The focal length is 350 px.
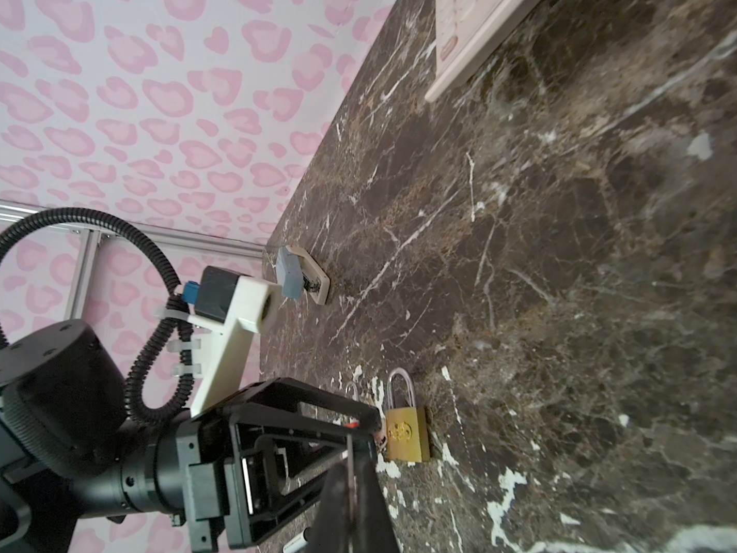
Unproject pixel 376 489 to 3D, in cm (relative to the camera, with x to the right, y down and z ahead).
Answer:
(0.2, 4.6, 7.9)

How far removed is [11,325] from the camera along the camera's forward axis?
0.66 meters

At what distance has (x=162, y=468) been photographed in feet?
0.65

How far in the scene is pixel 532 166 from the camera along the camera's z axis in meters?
0.23

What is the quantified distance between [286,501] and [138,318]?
779 millimetres

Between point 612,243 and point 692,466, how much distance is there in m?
0.10

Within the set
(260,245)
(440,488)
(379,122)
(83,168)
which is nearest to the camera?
(440,488)

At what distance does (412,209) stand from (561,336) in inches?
7.14

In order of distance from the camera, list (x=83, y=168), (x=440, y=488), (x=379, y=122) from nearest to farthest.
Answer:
(x=440, y=488) < (x=379, y=122) < (x=83, y=168)

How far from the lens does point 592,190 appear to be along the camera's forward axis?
19.8 cm

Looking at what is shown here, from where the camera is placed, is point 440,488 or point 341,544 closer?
point 341,544

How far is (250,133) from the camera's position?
62.2 cm

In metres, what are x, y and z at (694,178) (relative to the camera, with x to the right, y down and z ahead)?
(0.142, -0.040, 0.161)

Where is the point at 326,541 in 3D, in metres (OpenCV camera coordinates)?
(-0.008, 0.047, 0.065)

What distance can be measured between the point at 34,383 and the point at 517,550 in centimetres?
28.3

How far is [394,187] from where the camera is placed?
0.38m

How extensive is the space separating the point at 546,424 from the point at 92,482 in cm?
27.7

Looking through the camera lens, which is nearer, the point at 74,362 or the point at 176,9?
the point at 74,362

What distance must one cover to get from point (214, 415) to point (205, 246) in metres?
0.79

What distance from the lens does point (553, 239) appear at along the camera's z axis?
215 mm

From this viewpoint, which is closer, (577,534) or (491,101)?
(577,534)

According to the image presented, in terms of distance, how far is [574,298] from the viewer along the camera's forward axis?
19.9 cm

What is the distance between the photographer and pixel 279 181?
74.0 centimetres
